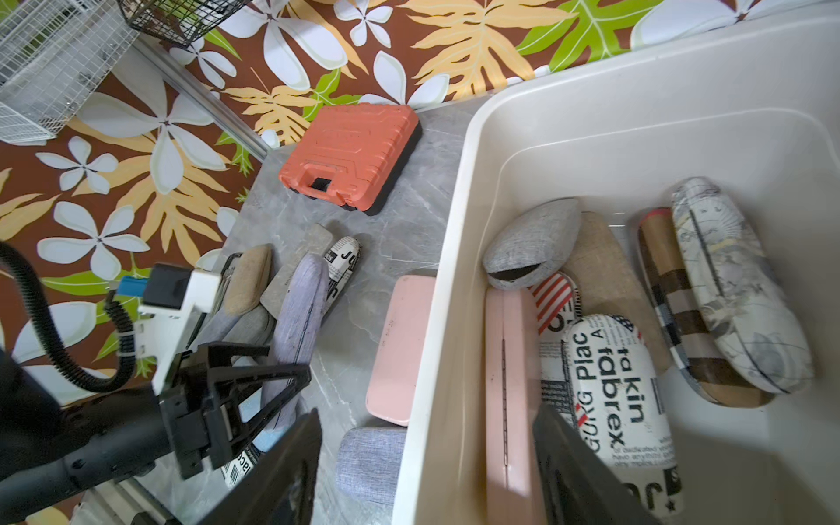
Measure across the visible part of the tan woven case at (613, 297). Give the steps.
Actual size ≈ 5.5 cm
Endpoints: (584, 313), (640, 284)
Apparent size = √((640 − 584)² + (313 − 284)²) = 63 px
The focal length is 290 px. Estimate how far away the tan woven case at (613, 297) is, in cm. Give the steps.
Depth = focal length × actual size / apparent size = 290 × 5.5 / 63 = 25.3 cm
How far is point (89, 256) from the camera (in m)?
0.558
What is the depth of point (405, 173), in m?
0.523
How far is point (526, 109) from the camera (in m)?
0.239
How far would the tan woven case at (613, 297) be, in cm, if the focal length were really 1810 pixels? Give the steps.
Depth = focal length × actual size / apparent size = 1810 × 5.5 / 63 = 158.0 cm
